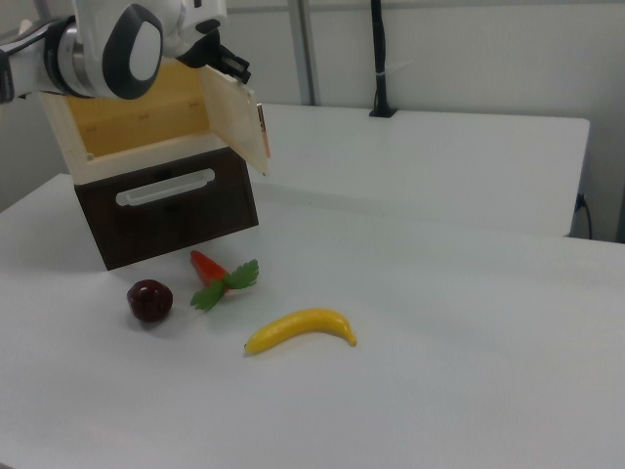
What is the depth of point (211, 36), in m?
0.861
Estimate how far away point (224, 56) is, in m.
0.897
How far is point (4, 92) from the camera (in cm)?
70.4
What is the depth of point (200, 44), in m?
0.847
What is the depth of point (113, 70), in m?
0.709
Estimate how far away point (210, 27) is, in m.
0.810
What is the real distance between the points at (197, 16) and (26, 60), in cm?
22.2
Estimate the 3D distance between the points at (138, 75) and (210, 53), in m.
0.171
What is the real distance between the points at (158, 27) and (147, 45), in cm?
3.2
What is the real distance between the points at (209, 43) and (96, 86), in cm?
19.9
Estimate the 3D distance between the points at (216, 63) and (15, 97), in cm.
30.3
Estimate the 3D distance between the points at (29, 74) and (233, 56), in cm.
31.7
